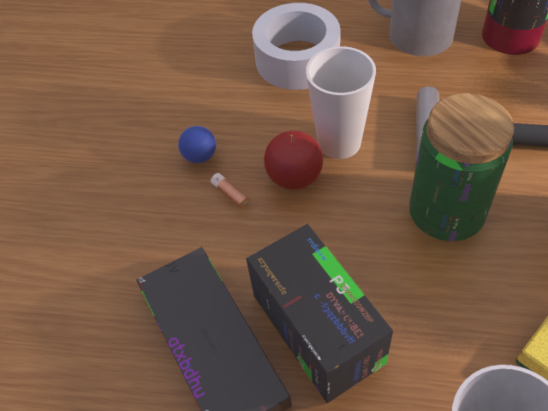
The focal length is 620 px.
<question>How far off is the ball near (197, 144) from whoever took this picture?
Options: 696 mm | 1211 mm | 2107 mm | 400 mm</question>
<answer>696 mm</answer>
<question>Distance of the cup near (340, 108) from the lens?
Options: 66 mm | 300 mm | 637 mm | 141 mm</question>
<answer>637 mm</answer>
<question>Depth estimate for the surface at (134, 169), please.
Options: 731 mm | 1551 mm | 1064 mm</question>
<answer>731 mm</answer>
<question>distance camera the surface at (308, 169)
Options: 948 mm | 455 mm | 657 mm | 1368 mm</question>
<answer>657 mm</answer>
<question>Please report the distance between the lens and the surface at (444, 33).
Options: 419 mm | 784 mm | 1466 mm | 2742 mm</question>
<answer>784 mm</answer>
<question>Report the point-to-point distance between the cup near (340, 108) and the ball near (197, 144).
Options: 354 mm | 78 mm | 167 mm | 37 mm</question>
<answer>167 mm</answer>
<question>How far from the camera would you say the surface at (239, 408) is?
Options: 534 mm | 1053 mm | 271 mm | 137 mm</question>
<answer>534 mm</answer>
